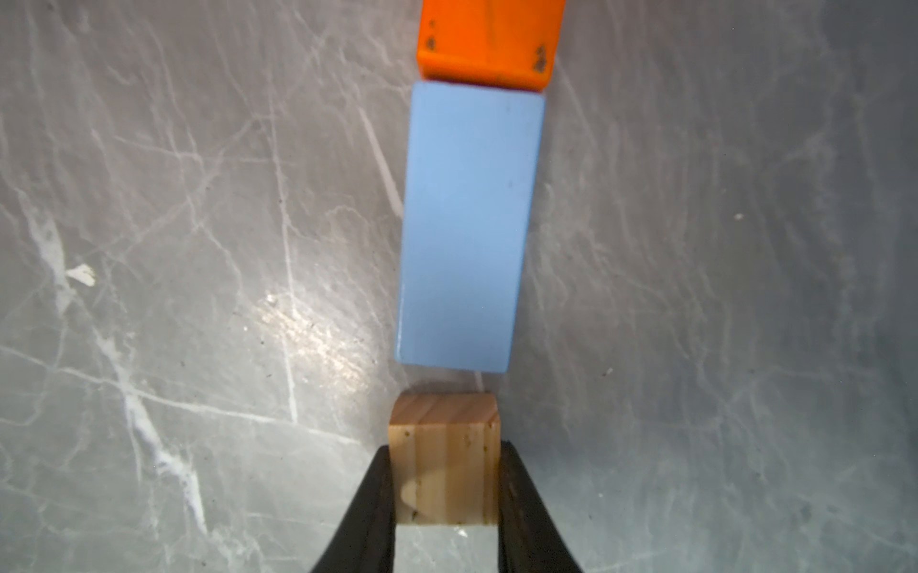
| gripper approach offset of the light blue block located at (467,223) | 0.3 inches. |
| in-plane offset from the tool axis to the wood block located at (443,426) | 0.1 inches to the left; 0.7 inches up. |
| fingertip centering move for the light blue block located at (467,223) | 0.1 inches to the right; 2.6 inches up. |
